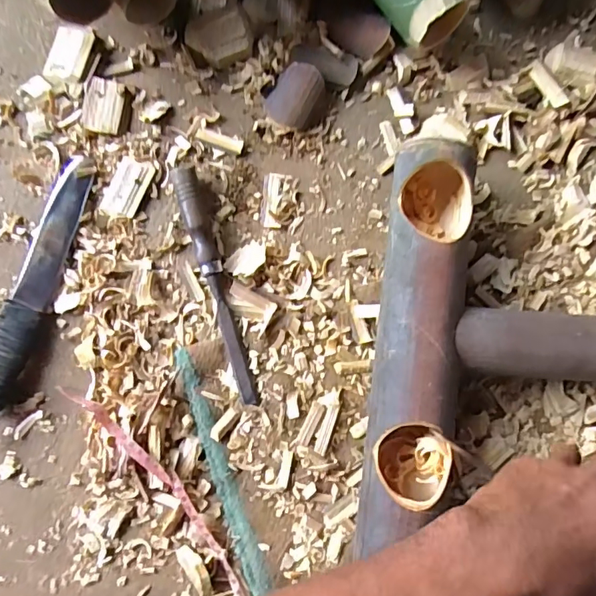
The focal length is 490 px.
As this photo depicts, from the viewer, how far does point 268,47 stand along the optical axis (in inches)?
19.99

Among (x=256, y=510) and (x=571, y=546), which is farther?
(x=256, y=510)

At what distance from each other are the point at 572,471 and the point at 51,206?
1.610 ft

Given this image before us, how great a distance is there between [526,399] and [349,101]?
0.351 m

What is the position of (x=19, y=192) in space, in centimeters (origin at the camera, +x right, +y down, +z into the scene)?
(-27.5, -10.4, 48.1)

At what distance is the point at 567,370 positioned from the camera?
1.369 ft

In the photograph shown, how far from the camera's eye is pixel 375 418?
1.382 ft

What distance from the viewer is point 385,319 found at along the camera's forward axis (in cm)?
42.8

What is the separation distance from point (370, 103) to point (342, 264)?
0.573 ft

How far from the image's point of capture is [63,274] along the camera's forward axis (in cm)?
47.1

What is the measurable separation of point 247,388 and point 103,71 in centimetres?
34.9

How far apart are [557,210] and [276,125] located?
299 mm

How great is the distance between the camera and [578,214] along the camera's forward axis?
1.617 ft

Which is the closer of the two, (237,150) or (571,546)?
(571,546)

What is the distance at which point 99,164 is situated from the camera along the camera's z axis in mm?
488

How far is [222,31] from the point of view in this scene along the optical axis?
50.1 centimetres

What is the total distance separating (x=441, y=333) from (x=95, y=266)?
0.330 meters

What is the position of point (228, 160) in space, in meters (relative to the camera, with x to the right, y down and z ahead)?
(-0.071, -0.141, 0.499)

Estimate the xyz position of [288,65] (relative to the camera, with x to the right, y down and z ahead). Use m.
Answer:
(-0.010, -0.237, 0.498)

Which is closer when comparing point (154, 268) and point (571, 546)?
point (571, 546)

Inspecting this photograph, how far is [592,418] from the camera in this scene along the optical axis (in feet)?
1.546
